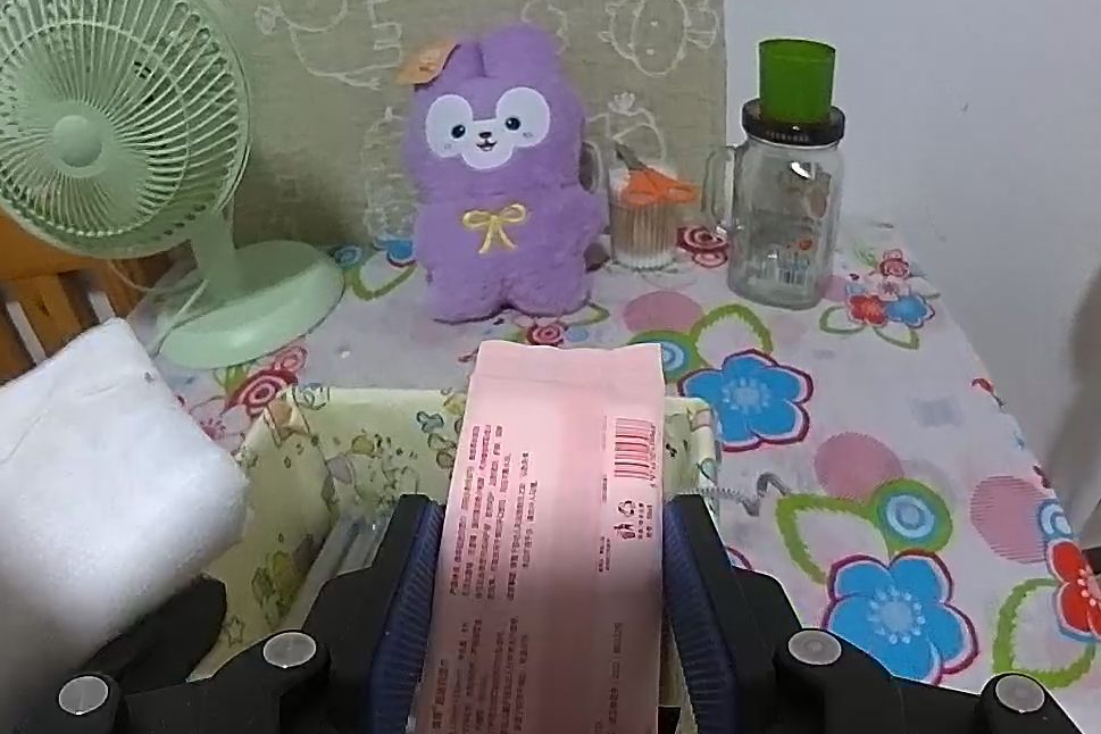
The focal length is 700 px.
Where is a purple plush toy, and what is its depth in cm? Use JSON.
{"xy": [505, 195], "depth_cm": 47.6}
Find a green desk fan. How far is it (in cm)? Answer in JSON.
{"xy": [99, 127], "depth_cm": 34.0}
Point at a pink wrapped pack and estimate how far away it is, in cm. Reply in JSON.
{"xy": [542, 639], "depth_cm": 10.6}
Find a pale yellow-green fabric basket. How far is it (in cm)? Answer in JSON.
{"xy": [326, 435], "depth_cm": 31.4}
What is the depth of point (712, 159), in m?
0.573
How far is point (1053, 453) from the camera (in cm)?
75.1
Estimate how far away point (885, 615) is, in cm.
28.5
